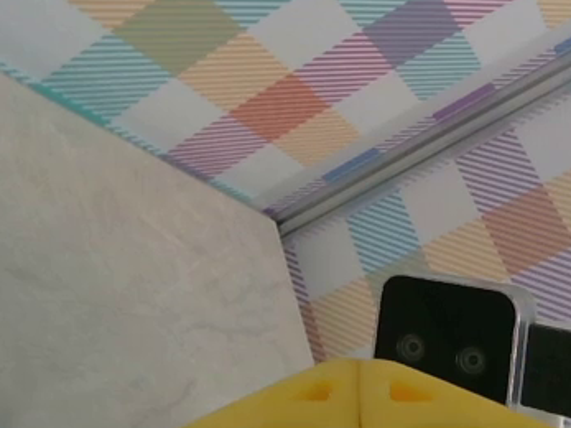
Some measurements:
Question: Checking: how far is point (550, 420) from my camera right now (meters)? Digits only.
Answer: 0.171

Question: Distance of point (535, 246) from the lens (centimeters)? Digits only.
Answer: 76.5

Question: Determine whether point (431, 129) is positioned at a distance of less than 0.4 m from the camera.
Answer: No

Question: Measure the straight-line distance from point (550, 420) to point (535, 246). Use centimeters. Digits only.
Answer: 63.9

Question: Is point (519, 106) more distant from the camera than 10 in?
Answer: Yes

